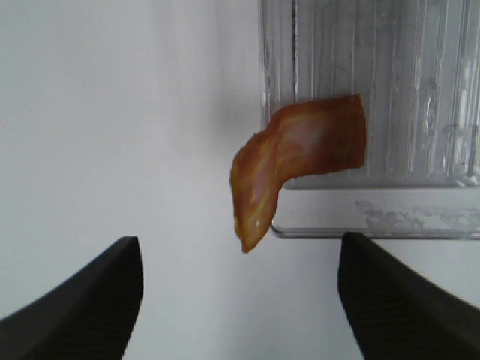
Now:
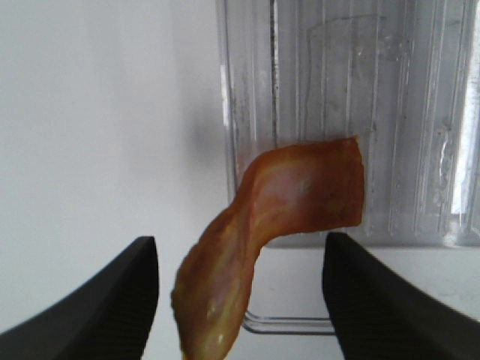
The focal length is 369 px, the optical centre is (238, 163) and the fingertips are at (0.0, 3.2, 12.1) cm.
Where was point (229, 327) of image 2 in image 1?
[263, 218]
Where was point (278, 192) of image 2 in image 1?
[297, 139]
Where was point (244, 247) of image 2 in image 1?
[273, 168]
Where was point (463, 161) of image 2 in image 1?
[444, 114]
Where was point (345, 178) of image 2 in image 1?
[350, 128]
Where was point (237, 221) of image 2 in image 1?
[269, 144]
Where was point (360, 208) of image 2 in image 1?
[362, 153]
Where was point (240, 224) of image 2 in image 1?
[271, 148]
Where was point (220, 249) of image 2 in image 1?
[259, 157]
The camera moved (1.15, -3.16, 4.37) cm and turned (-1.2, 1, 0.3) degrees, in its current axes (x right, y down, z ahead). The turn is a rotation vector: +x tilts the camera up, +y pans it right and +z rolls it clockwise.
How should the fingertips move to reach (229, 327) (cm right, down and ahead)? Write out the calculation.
Match in image 1: (263, 218)
Lens distortion: small
Without the rotation = (263, 218) rotated by (1.2, -1, -0.3) degrees = (257, 210)
Shift in y = 210 - 327 = -117 px
Pixels from centre = 210 - 163 = 47 px
Depth = (focal length × move down - pixels from centre × move ahead) / shift = (369 × (-3.16) - 47 × 4.37) / (-117) = (-1166.04 - 205.39) / (-117) = -1371.43 / (-117) = 11.7 cm
Right of the camera = (x - centre x) × depth / focal length = (229 - 238) × 11.7 / 369 = -0.3 cm
Down from the camera = (y - centre y) × depth / focal length = (327 - 163) × 11.7 / 369 = 5.2 cm
Offset = (right, down, depth) - fingertips = (-0.3, 5.2, 11.7) - (0.0, 3.2, 12.1) = (-0.3, 2.0, -0.4) cm
Between the fingers? maybe
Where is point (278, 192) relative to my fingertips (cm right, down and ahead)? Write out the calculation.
Match in image 1: (297, 139)
Lens distortion: small
Without the rotation = (297, 139) rotated by (1.2, -1, -0.3) degrees = (290, 131)
Shift in y = 131 - 192 = -61 px
Pixels from centre = 131 - 163 = -32 px
Depth = (focal length × move down - pixels from centre × move ahead) / shift = (369 × (-3.16) - (-32) × 4.37) / (-61) = (-1166.04 - (-139.84)) / (-61) = -1026.2 / (-61) = 16.8 cm
Right of the camera = (x - centre x) × depth / focal length = (278 - 238) × 16.8 / 369 = 1.8 cm
Down from the camera = (y - centre y) × depth / focal length = (192 - 163) × 16.8 / 369 = 1.3 cm
Offset = (right, down, depth) - fingertips = (1.8, 1.3, 16.8) - (0.0, 3.2, 12.1) = (1.8, -1.9, 4.7) cm
Between the fingers? no
